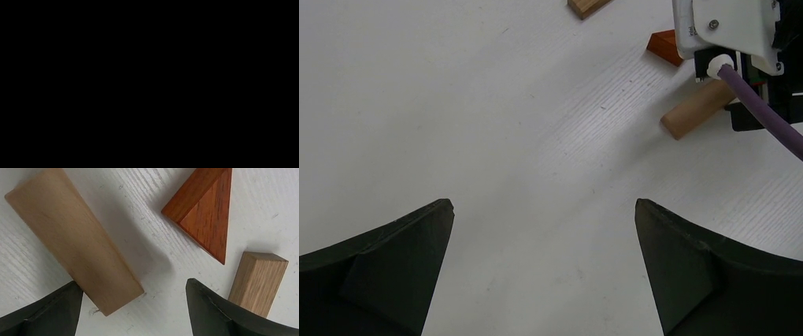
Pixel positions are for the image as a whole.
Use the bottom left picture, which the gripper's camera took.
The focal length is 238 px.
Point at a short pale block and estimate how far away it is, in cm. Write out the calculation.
Position in the image: (258, 279)
Endpoints: (237, 273), (277, 289)
Size in pixels = sqrt((277 - 237)^2 + (289 - 273)^2) = 43 px
Real size ≈ 3.3 cm
Distance from the camera = focal length * real size / size in pixels = 238 * 3.3 / 43 = 18.3 cm
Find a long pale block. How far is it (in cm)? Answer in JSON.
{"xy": [72, 236], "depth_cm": 12.6}
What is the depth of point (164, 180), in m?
0.141
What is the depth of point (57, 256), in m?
0.128
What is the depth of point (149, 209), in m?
0.146
